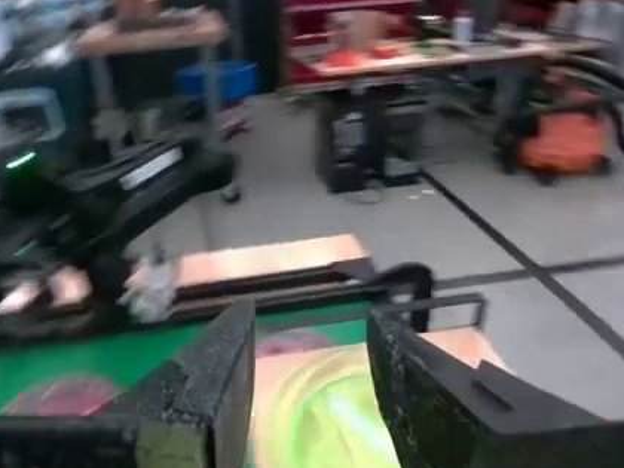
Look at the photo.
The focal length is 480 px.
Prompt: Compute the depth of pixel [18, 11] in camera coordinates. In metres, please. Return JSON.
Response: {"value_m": 2.06}

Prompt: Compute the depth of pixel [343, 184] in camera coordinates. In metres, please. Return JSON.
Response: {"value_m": 2.88}

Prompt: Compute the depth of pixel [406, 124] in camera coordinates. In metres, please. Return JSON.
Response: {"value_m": 2.82}

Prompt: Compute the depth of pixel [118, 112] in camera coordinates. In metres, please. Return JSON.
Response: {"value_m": 2.60}

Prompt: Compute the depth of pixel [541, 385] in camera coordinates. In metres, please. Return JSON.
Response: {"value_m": 1.58}

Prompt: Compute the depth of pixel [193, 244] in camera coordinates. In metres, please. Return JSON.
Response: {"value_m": 2.35}

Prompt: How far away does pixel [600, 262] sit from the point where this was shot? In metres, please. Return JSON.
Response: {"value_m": 2.17}

